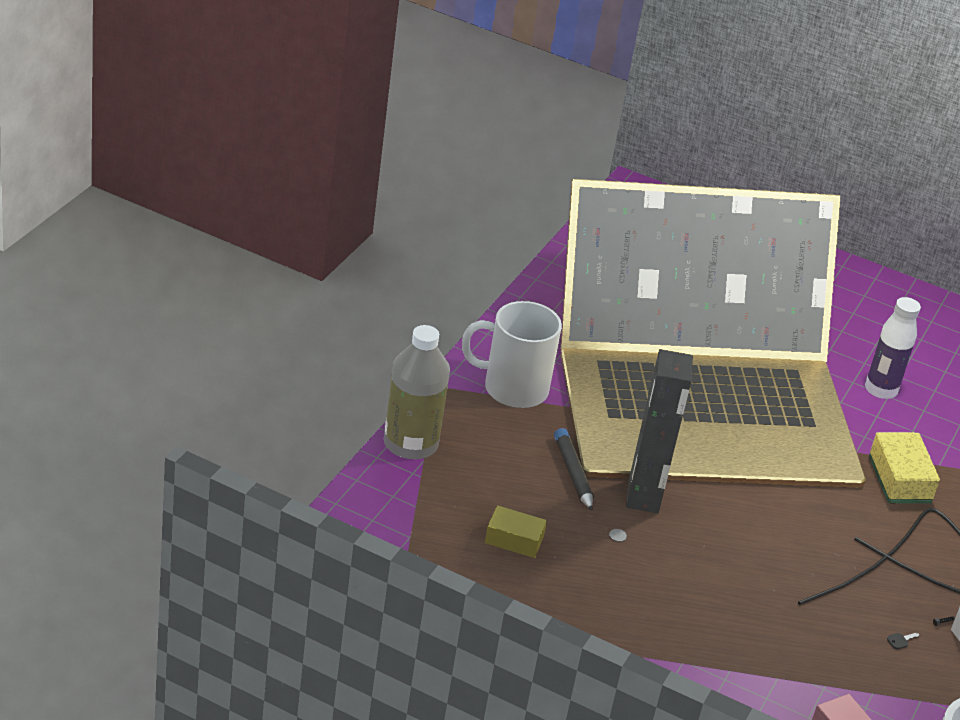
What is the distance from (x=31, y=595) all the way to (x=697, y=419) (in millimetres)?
1093

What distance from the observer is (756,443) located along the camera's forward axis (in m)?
2.469

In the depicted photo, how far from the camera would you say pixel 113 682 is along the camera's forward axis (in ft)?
9.445

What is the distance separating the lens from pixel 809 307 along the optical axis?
2.606 m

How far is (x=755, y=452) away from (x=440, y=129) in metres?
1.832

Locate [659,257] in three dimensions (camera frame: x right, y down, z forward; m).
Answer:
(0.229, -0.131, 2.572)

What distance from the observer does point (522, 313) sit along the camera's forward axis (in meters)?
2.489

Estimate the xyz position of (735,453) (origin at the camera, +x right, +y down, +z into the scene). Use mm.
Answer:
(310, 113, 2449)

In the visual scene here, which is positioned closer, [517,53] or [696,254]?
[696,254]

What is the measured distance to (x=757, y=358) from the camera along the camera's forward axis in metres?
2.603

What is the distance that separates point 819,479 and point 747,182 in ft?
1.915

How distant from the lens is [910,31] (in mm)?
2626

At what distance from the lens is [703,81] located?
9.210ft

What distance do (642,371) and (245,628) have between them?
748 millimetres

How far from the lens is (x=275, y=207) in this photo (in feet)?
11.931

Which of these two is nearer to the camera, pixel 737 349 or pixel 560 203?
pixel 737 349
